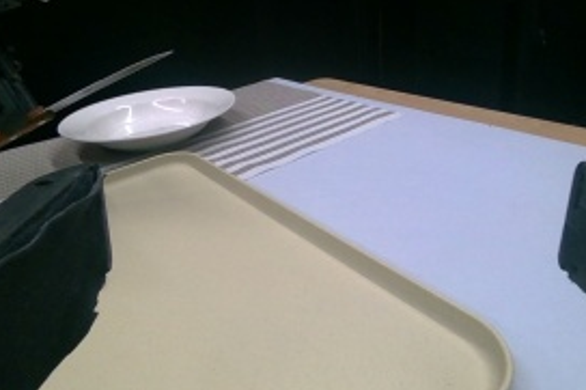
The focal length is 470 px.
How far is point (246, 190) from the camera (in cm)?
39.1
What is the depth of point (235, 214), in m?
0.38
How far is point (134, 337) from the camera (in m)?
0.26
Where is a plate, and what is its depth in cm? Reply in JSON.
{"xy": [145, 115], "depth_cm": 63.0}
